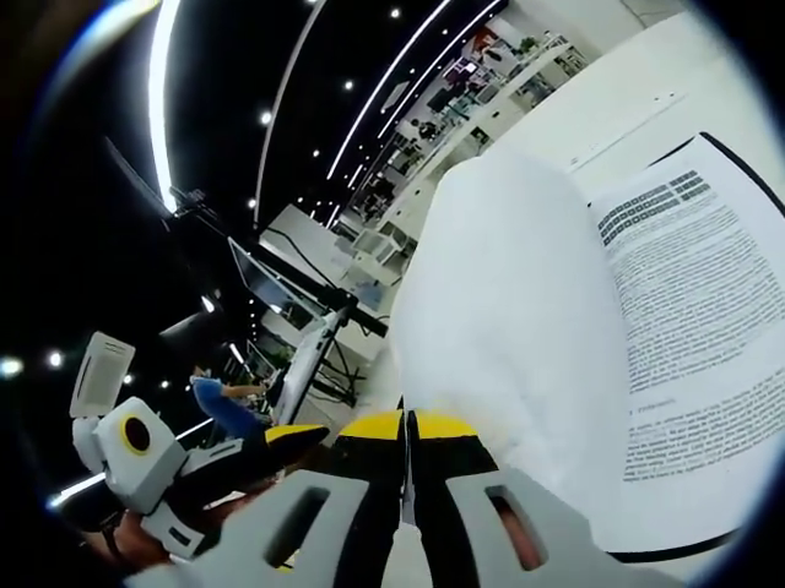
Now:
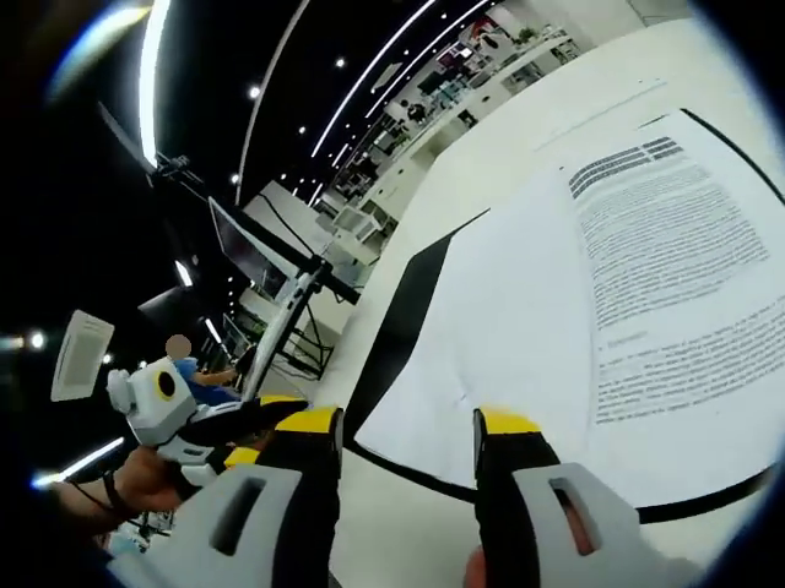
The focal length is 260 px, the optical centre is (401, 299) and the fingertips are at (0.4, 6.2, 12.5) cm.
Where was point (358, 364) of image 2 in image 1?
[391, 400]
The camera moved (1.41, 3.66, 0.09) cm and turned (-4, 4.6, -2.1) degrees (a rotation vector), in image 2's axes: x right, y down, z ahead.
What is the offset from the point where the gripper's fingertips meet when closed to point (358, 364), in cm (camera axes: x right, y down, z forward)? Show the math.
Match in image 1: (391, 400)
Lens distortion: too large to triangulate
Depth ≈ 37.6 cm
Right of the camera ≈ -6.5 cm
Down from the camera ≈ 9.8 cm
Offset = (right, down, depth) - fingertips = (-6.5, 9.8, 37.6) - (0.4, 6.2, 12.5) = (-6.9, 3.6, 25.1) cm
If I closed now, would that point be between the fingertips? no
